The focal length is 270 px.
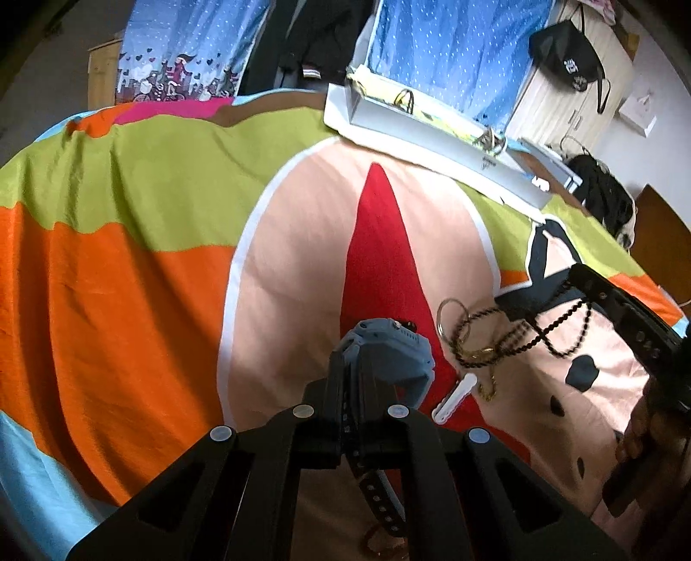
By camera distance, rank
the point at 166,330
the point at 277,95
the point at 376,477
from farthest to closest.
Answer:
the point at 277,95 > the point at 166,330 > the point at 376,477

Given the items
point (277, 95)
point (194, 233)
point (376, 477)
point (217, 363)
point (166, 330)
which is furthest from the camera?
point (277, 95)

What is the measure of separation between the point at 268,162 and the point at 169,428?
0.214 metres

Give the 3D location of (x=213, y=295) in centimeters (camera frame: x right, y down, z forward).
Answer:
(-9.1, 0.3, 16.4)

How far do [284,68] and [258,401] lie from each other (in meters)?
1.059

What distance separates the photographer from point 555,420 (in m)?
0.168

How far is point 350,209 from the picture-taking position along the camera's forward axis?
218 mm

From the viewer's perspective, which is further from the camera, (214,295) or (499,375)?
(499,375)

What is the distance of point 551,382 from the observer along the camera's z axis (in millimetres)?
213

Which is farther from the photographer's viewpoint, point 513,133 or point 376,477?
point 513,133

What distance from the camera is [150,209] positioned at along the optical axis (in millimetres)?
179

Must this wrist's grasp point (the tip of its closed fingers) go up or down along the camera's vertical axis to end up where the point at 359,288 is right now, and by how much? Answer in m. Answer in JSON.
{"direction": "up", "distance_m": 0.037}

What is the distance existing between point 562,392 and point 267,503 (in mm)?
312

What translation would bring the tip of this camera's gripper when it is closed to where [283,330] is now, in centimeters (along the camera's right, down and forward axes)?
(-4.1, -0.9, 3.9)

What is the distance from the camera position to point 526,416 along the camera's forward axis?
18.0 cm

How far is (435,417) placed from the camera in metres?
0.169

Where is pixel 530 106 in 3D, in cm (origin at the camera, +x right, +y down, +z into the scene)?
(85.0, -85.8, 77.8)

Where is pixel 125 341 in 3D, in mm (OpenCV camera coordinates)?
(-124, 29, 108)

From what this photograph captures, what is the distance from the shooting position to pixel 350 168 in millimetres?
232

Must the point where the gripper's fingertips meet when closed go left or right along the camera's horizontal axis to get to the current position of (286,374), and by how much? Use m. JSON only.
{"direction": "left", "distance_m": 0.038}

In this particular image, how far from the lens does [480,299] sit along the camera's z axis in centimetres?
26.4

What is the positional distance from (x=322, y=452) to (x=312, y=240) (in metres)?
0.157

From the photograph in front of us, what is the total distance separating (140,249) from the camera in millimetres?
154

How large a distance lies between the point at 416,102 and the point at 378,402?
0.545m

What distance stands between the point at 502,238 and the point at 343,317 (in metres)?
0.225

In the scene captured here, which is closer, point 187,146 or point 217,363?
point 217,363

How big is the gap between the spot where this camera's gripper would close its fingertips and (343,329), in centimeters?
5.9
